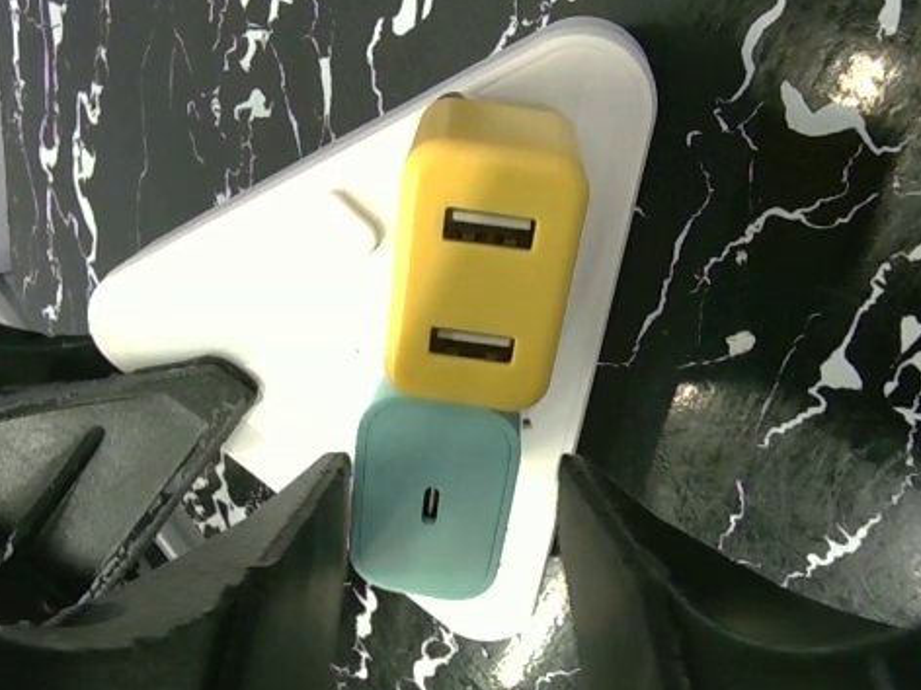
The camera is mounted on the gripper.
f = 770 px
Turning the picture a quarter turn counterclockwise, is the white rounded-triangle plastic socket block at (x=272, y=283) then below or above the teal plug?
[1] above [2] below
2
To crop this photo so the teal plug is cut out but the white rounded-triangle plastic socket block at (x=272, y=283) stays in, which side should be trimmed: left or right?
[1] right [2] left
1
